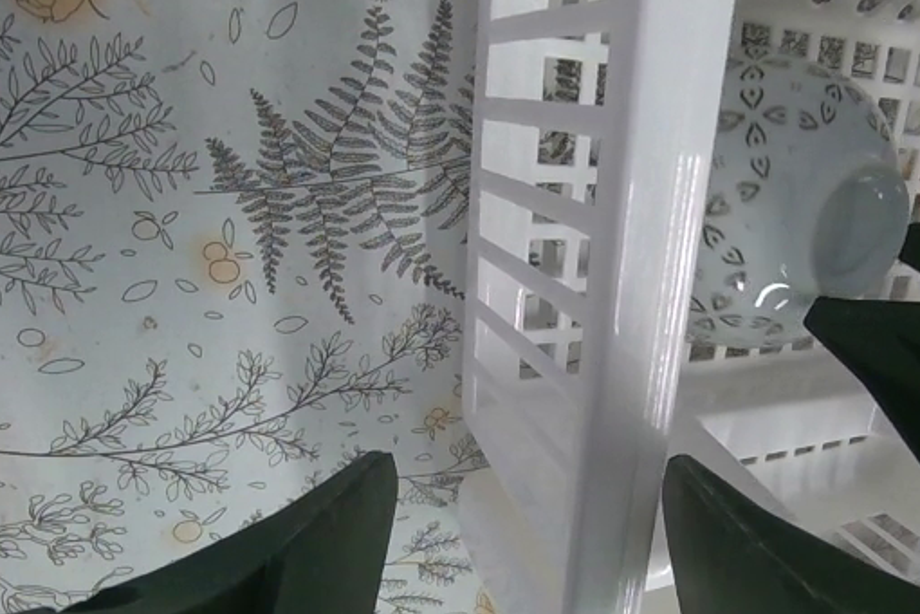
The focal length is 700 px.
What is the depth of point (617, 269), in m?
0.120
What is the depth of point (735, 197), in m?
0.219
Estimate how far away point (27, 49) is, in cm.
17.9
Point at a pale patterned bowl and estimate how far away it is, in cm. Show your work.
Position in the image: (805, 219)
Endpoints: (787, 340), (828, 70)
Size in the image = √((828 − 787)² + (340 − 70)²) = 273 px
True size ≈ 9.0 cm
Distance = focal length × true size ÷ size in the image = 700 × 9.0 ÷ 273 = 23.1 cm
